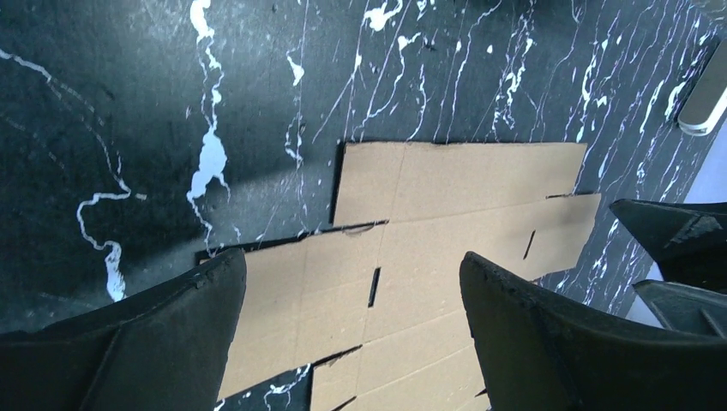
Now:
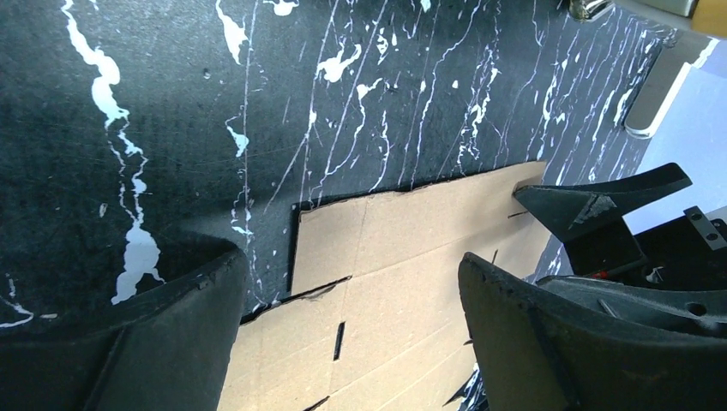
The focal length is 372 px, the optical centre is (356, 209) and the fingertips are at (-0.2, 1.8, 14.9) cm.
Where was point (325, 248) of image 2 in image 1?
[365, 184]
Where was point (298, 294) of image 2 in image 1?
[339, 226]
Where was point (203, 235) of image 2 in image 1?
[262, 151]
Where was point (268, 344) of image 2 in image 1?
[311, 270]
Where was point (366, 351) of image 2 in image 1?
[399, 306]
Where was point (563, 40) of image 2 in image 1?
[603, 19]
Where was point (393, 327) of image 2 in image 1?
[427, 287]
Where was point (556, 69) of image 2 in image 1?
[596, 49]
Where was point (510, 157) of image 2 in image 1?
[547, 134]
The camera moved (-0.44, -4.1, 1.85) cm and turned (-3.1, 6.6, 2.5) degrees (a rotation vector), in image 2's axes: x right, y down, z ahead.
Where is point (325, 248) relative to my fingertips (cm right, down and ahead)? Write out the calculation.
In image 1: (365, 184)
Lens distortion: small
Without the rotation = (365, 184) rotated by (3.1, -6.6, -2.5) degrees = (320, 164)
Parallax in y = 164 − 248 = -84 px
Pixels from centre = 164 − 209 = -45 px
Depth = (focal length × move down − pixels from centre × move ahead) ÷ parallax = (372 × (-4.1) − (-45) × 1.85) ÷ (-84) = (-1525.2 − (-83.25)) ÷ (-84) = -1441.95 ÷ (-84) = 17.2 cm
Right of the camera = (x − centre x) × depth ÷ focal length = (325 − 356) × 17.2 ÷ 372 = -1.4 cm
Down from the camera = (y − centre y) × depth ÷ focal length = (248 − 209) × 17.2 ÷ 372 = 1.8 cm
From the fingertips = (right, down, depth) − fingertips = (-1.4, 1.8, 17.2) − (-0.2, 1.8, 14.9) = (-1.2, 0.0, 2.3) cm
Between the fingers? no
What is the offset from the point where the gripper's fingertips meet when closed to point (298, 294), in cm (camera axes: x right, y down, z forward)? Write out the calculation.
In image 1: (339, 226)
Lens distortion: small
Without the rotation = (339, 226) rotated by (3.1, -6.6, -2.5) degrees = (296, 208)
Parallax in y = 208 − 294 = -86 px
Pixels from centre = 208 − 209 = -1 px
Depth = (focal length × move down − pixels from centre × move ahead) ÷ parallax = (372 × (-4.1) − (-1) × 1.85) ÷ (-86) = (-1525.2 − (-1.85)) ÷ (-86) = -1523.35 ÷ (-86) = 17.7 cm
Right of the camera = (x − centre x) × depth ÷ focal length = (298 − 356) × 17.7 ÷ 372 = -2.8 cm
Down from the camera = (y − centre y) × depth ÷ focal length = (294 − 209) × 17.7 ÷ 372 = 4.0 cm
From the fingertips = (right, down, depth) − fingertips = (-2.8, 4.0, 17.7) − (-0.2, 1.8, 14.9) = (-2.6, 2.2, 2.8) cm
Between the fingers? no
